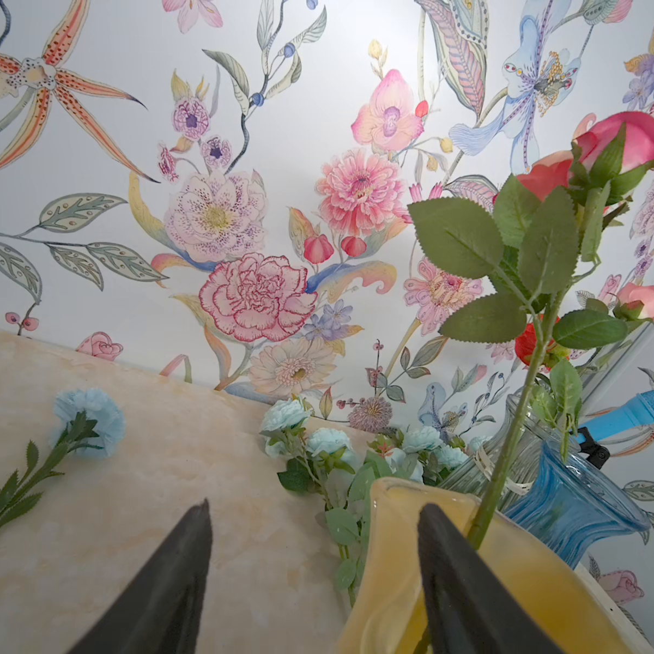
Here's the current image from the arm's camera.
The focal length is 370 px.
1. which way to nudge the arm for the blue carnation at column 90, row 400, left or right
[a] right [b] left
b
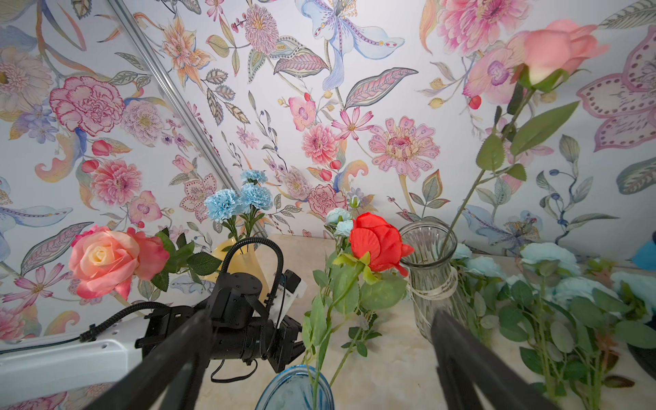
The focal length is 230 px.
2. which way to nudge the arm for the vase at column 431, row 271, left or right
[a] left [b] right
b
